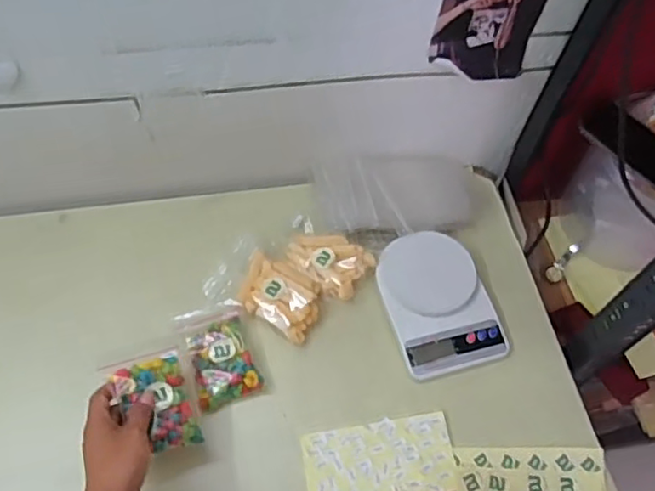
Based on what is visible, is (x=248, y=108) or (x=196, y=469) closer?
(x=196, y=469)

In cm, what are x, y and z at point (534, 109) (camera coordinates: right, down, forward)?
(26.6, -17.5, 79.5)

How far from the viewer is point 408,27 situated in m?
0.66

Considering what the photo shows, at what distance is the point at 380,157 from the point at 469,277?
200 millimetres

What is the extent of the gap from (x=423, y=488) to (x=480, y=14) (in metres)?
0.52

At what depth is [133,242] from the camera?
0.83 metres

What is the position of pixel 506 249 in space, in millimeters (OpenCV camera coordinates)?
(239, 5, 826)

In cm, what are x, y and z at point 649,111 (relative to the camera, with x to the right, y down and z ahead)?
(42.8, -17.8, 82.2)

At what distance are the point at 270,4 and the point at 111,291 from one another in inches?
16.24

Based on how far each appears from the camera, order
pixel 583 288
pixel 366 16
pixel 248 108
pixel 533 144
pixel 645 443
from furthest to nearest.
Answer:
pixel 645 443 > pixel 583 288 > pixel 533 144 > pixel 248 108 > pixel 366 16

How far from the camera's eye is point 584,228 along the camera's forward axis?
0.93 m

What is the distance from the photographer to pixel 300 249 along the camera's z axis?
80.0cm

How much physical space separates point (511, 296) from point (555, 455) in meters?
0.20

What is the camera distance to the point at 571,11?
682mm

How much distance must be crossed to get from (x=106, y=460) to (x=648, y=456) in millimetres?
1322

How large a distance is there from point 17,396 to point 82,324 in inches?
4.23

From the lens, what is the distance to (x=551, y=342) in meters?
0.76

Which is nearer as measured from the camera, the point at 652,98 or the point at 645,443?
the point at 652,98

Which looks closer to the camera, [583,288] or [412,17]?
[412,17]

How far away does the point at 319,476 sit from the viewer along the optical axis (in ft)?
2.20

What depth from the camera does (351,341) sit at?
75.3cm

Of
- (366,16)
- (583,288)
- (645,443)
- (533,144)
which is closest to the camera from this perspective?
(366,16)

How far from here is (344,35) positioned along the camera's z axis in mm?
661
